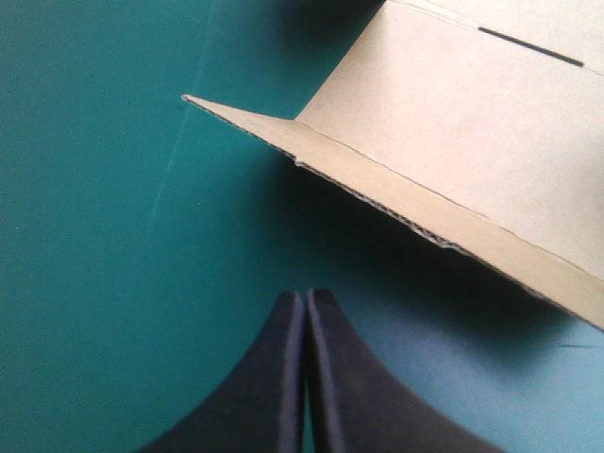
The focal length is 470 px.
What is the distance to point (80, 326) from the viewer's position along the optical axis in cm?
25.0

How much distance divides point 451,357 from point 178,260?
0.474ft

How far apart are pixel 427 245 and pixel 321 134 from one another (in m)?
0.084

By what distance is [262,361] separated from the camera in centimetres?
8.3

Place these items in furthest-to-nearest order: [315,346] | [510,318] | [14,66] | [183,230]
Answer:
[14,66]
[183,230]
[510,318]
[315,346]

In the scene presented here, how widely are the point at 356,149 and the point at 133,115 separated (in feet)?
0.482

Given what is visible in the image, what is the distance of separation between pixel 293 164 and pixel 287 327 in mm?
172

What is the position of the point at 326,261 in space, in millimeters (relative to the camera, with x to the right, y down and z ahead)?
(14, 30, 234)

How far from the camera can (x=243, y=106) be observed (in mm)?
283

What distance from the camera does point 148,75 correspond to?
31.0cm

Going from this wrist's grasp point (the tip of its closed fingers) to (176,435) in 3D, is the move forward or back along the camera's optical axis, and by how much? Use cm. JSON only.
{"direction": "back", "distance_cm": 5.8}

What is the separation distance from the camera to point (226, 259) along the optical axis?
247mm

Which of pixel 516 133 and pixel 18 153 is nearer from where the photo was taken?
pixel 516 133

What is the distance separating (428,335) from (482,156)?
9.4 centimetres

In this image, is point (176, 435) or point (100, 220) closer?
point (176, 435)

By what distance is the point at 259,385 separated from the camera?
76 mm

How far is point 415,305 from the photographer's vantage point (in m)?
0.216

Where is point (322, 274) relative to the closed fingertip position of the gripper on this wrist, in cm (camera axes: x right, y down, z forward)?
(1.1, 0.4, 11.2)

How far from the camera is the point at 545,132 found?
234 millimetres

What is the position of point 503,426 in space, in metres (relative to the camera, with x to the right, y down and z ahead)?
(0.083, 0.090, 0.191)

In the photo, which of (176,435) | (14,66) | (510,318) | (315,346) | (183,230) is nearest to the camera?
(176,435)

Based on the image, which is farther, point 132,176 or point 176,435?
point 132,176

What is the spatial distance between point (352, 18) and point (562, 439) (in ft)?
0.797

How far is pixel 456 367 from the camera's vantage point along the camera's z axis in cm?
20.3

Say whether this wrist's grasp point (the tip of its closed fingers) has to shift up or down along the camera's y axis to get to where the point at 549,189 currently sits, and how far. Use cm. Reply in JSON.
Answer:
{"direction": "up", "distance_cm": 3.8}

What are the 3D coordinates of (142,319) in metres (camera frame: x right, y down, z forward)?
(-0.081, 0.061, 0.244)

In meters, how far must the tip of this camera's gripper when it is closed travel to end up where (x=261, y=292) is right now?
0.118
